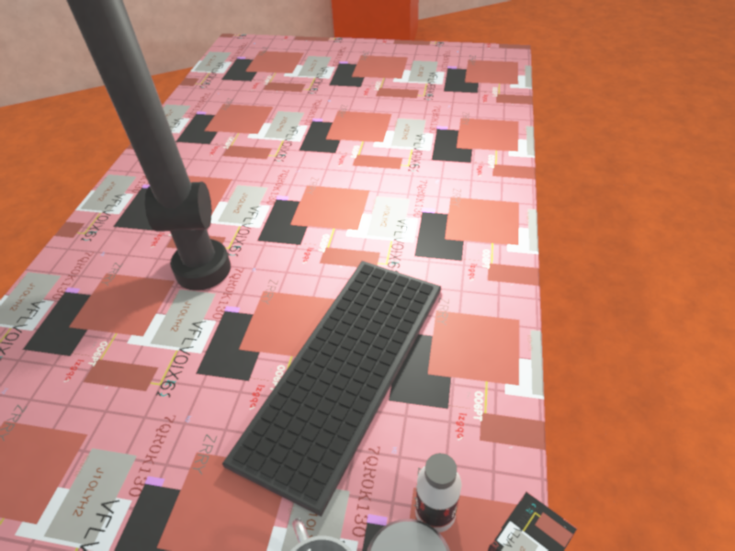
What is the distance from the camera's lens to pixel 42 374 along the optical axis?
74.2cm

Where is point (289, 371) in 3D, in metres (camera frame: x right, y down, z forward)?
(-0.100, 0.124, 0.712)

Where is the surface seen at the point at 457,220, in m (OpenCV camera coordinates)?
(0.150, -0.091, 0.918)

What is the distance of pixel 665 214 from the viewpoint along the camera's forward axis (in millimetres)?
1819

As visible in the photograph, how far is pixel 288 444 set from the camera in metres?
0.639

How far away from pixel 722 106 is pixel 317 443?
93.56 inches

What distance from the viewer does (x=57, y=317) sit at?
0.810m

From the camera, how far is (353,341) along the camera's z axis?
737 millimetres

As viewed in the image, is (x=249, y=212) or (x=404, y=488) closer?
(x=404, y=488)

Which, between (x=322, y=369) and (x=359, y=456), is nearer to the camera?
(x=359, y=456)

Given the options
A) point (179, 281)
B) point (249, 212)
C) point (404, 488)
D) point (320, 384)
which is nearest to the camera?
point (404, 488)

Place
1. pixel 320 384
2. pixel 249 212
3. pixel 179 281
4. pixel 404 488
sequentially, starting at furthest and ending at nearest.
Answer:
pixel 249 212
pixel 179 281
pixel 320 384
pixel 404 488

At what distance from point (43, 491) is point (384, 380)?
0.412 meters

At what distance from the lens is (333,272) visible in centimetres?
84.9

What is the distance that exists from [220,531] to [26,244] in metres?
1.639

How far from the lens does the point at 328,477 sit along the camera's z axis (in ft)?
2.004

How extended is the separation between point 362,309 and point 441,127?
507 mm

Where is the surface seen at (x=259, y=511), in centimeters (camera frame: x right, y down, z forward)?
(-11.8, 25.8, 60.6)

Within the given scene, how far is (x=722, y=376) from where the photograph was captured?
54.89 inches

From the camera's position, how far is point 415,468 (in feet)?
2.069

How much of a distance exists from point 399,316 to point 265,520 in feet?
1.008

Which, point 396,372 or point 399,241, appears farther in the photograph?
point 399,241

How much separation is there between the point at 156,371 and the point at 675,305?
1413 mm
